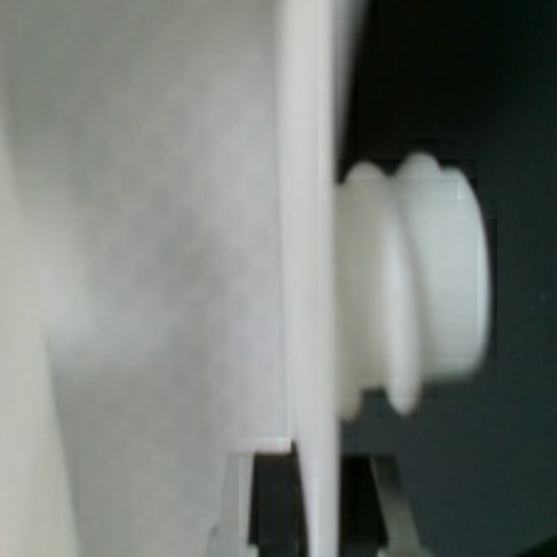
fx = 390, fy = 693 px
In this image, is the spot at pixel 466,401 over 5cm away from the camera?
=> Yes
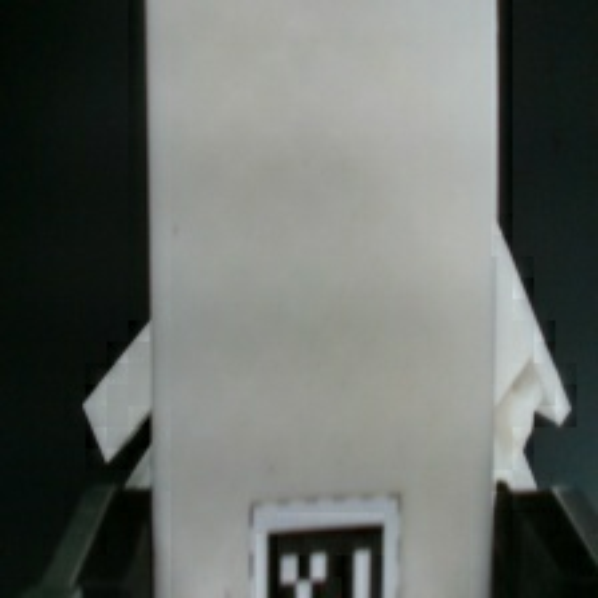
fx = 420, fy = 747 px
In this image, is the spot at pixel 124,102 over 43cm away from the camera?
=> No
